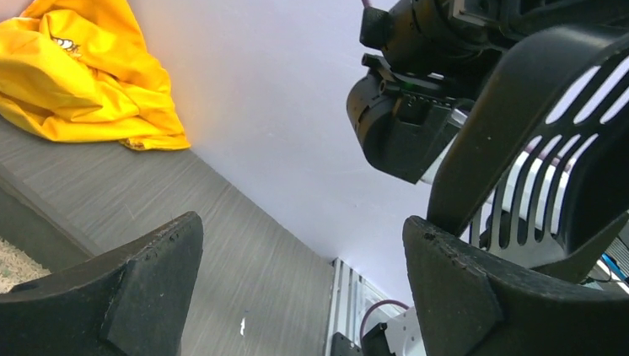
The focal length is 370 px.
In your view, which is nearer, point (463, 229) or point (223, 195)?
point (463, 229)

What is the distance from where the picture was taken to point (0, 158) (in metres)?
0.45

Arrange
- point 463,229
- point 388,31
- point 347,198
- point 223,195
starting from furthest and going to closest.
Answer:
1. point 347,198
2. point 223,195
3. point 388,31
4. point 463,229

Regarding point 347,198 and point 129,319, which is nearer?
point 129,319

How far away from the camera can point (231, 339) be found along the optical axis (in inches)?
20.03

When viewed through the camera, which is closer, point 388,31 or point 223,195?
point 388,31

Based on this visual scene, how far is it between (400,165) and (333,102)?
0.46 metres

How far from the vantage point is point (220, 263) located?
59.1 centimetres

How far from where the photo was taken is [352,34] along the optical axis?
2.110 feet

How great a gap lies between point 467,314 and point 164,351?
0.286 feet

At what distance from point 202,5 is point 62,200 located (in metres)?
0.41

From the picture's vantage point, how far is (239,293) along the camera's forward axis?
1.888 feet

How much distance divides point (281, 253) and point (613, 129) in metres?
0.63

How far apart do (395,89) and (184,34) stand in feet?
1.85

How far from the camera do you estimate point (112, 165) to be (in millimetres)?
568

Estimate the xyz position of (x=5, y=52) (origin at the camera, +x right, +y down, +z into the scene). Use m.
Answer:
(-0.387, -0.157, 0.442)

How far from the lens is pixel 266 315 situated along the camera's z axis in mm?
586

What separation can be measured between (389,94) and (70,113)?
0.48 metres

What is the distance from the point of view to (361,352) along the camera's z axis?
653 mm

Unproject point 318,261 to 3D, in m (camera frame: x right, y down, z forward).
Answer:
(0.008, 0.183, 0.796)

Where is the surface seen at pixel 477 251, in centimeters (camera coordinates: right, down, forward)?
(4.4, 2.0, 10.0)

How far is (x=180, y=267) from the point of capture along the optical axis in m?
0.12

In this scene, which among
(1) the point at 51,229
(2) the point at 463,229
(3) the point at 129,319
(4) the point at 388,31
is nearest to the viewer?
(3) the point at 129,319
